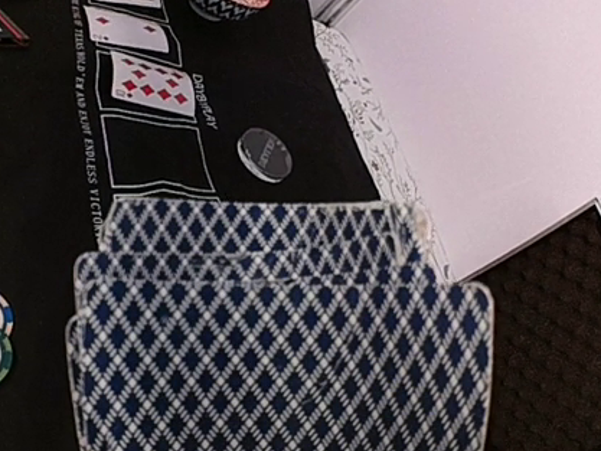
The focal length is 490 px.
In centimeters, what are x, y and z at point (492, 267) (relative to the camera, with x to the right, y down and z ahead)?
(18.3, 3.9, 44.4)

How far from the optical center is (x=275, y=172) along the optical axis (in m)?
0.475

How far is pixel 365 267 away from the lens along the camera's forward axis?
0.223ft

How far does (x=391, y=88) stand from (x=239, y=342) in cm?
71.4

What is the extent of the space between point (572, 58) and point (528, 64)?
2.43 inches

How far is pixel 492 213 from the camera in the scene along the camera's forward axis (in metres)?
0.589

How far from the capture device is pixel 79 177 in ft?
1.099

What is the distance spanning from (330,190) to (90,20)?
30.3 centimetres

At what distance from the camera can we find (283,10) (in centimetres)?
68.1

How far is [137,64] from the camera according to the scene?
41.8 cm

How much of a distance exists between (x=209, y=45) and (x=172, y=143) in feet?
0.566

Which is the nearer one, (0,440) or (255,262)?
(255,262)

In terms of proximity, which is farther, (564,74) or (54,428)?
(564,74)

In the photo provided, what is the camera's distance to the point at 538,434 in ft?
1.291

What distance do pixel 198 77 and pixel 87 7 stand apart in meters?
0.136

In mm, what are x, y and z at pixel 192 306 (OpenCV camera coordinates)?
(-13, 10, 59)

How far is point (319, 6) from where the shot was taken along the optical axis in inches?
31.76

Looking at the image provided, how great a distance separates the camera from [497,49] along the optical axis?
58.7 centimetres

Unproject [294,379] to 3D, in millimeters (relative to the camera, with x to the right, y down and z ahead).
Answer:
(-1, 19, 60)

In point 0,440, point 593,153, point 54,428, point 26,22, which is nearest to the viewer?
point 0,440

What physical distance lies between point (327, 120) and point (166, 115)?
0.778 ft

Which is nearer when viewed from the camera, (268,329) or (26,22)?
(268,329)

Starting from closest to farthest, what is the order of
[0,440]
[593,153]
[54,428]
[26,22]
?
[0,440] < [54,428] < [26,22] < [593,153]
